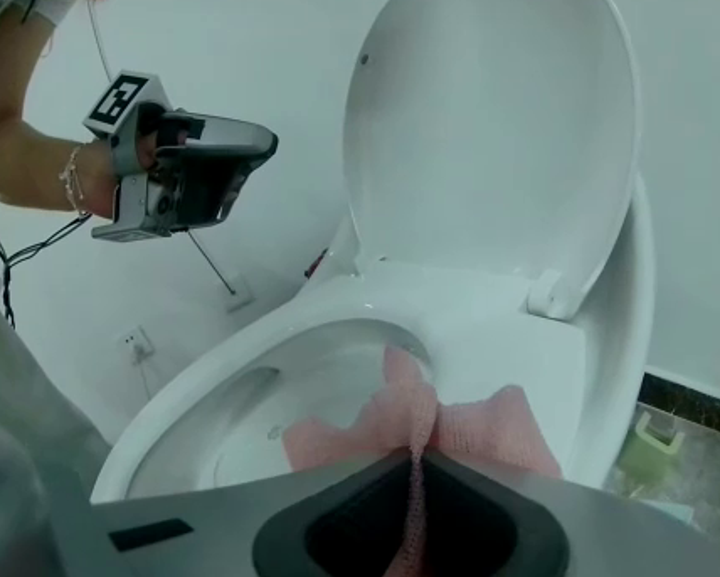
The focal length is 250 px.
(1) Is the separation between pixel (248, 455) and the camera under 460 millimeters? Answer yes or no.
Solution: yes
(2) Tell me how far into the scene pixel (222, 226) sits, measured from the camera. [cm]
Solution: Pixel (222, 226) sits about 77.0 centimeters away.
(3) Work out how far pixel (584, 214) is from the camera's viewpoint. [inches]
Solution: It's about 5.5 inches away.
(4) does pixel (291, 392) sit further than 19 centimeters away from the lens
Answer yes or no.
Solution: yes
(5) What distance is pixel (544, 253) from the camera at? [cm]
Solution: It's 17.9 centimeters away.
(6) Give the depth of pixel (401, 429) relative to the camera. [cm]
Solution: I'd say 10.1 centimeters.
